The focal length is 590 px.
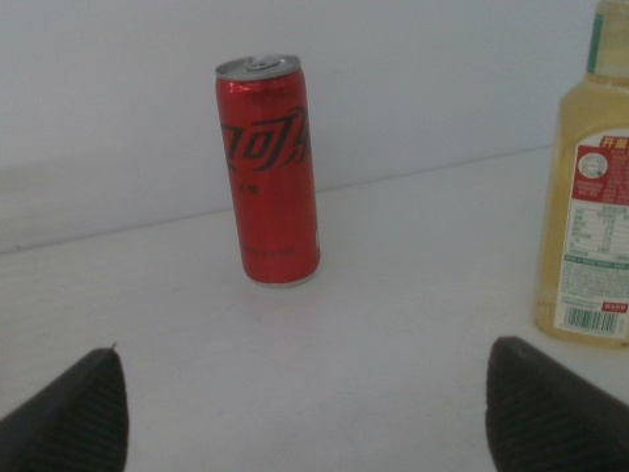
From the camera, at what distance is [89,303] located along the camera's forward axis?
41.4 cm

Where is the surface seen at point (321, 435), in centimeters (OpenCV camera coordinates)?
(0.4, 9.9, 29.5)

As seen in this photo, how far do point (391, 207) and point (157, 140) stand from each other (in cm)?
20.6

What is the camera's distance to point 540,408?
0.10 m

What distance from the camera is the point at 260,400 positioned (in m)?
0.32

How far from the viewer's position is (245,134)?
0.35 m

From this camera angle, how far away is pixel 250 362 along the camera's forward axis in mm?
348

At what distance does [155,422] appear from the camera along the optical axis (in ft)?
1.01

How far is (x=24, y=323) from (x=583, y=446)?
391 mm

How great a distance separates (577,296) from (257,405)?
183 mm

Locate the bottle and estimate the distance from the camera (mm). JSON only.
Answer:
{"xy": [615, 184], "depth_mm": 294}

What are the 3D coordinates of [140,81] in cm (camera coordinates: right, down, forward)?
(-13.8, -12.2, 46.6)

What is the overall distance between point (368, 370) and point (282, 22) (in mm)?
292

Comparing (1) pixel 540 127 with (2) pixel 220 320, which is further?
(1) pixel 540 127

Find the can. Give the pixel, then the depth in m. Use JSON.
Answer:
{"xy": [269, 172], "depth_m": 0.362}

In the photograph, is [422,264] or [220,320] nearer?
[220,320]

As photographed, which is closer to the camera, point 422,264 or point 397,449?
point 397,449

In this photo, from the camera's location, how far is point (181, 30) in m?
0.46

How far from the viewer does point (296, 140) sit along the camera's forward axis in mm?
359
